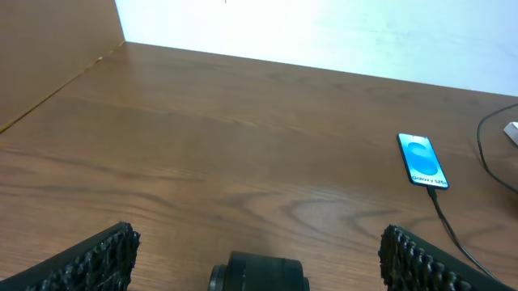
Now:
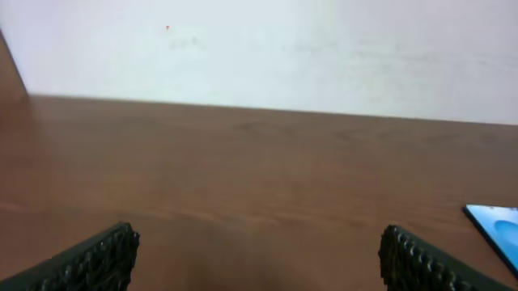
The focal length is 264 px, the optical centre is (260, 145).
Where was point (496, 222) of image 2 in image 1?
[410, 143]
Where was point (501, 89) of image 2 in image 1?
[465, 61]
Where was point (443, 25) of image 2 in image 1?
[424, 10]
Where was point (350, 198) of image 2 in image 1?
[332, 124]
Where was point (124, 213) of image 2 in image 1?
[208, 119]
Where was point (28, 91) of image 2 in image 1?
[126, 40]
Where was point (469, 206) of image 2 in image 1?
[400, 134]
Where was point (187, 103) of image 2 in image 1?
[234, 56]
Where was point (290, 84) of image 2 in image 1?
[308, 47]
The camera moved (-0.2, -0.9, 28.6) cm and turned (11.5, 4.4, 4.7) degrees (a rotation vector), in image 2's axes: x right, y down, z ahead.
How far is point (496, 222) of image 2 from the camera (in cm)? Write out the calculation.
Match in image 1: (410, 143)
Lens distortion: small
With the camera's turn undone = (410, 143) rotated by (-11.5, -4.4, -4.7) degrees = (388, 184)
Parallax in x = 388 − 496 = -108 px
Pixels from centre = 388 − 260 = 128 px
Depth = (focal length × move right − pixels from centre × move ahead) / parallax = (264 × (-0.2) − 128 × 28.6) / (-108) = (-52.8 − 3660.8) / (-108) = -3713.6 / (-108) = 34.4 cm
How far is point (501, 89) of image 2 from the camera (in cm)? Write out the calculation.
Match in image 1: (465, 61)
Lens distortion: small
With the camera's turn undone = (465, 61) rotated by (-11.5, -4.4, -4.7) degrees = (421, 105)
Parallax in x = 421 − 501 = -80 px
Pixels from centre = 421 − 260 = 161 px
Depth = (focal length × move right − pixels from centre × move ahead) / parallax = (264 × (-0.2) − 161 × 28.6) / (-80) = (-52.8 − 4604.6) / (-80) = -4657.4 / (-80) = 58.2 cm
